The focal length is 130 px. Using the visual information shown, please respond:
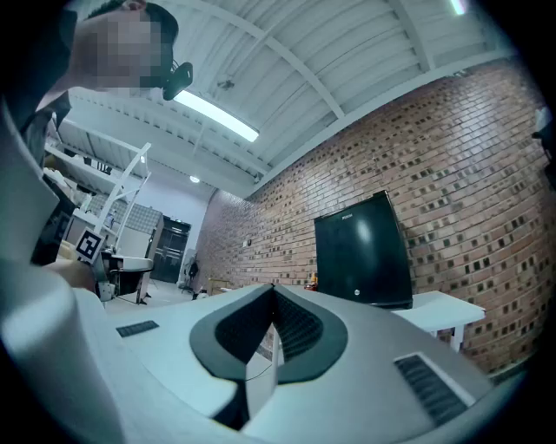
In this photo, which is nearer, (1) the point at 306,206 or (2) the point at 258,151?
(1) the point at 306,206

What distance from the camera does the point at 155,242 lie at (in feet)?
7.127

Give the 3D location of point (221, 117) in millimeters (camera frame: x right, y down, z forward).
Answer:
(-663, -1233, 1242)

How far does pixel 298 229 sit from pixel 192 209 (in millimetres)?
5773

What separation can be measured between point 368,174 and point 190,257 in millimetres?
5804

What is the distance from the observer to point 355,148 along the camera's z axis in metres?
1.090

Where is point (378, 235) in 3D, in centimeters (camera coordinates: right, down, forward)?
(40.9, 5.7, 45.8)

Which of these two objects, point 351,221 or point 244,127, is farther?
point 244,127

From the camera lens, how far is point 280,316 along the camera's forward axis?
3.72 inches

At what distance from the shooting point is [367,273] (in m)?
0.445

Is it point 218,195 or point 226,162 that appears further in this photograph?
point 218,195

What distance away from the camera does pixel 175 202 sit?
4.963 metres

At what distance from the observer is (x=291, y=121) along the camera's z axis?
164.7 cm

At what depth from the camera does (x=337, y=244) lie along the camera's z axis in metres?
0.595

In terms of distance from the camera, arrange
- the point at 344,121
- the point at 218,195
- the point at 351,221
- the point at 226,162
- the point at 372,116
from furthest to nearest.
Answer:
the point at 218,195 > the point at 226,162 > the point at 344,121 > the point at 372,116 > the point at 351,221

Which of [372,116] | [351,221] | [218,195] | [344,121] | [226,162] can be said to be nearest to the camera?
[351,221]

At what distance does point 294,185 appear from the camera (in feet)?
5.365

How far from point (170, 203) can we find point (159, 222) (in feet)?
12.334

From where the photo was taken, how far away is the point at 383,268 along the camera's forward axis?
40.6cm

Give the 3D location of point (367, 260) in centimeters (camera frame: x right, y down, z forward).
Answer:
(36.4, 16.0, 46.5)

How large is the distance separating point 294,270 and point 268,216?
2.972 feet

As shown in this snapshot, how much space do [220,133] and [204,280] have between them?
365.1cm

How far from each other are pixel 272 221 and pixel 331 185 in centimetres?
88.0
